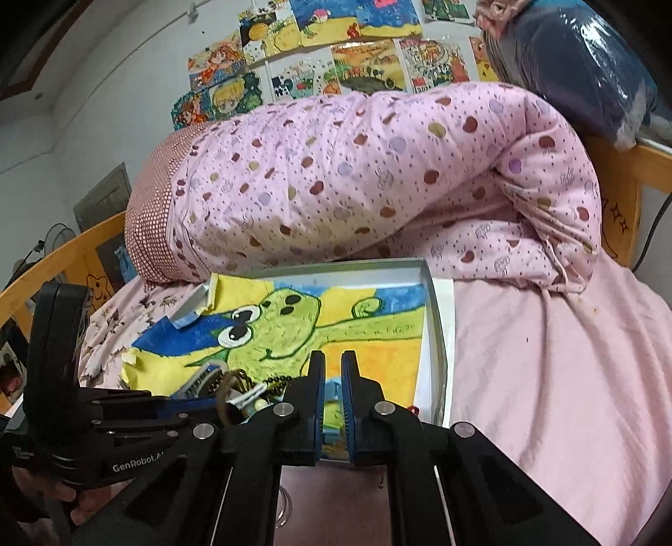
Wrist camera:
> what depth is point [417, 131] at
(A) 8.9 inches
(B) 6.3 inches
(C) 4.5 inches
A
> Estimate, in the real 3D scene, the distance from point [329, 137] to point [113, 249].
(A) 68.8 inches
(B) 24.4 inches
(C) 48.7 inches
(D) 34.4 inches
A
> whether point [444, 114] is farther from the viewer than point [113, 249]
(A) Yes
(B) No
B
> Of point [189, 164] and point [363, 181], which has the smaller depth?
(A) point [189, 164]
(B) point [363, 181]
B
